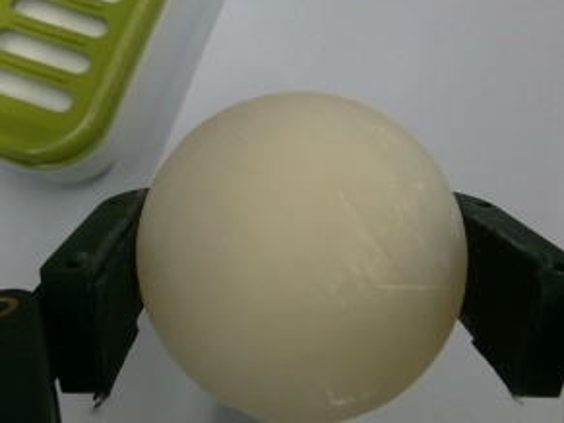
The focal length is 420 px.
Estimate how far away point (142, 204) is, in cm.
8.9
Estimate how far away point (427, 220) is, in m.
0.078
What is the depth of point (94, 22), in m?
0.174
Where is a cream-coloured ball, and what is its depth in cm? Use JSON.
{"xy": [303, 245], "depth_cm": 7.4}
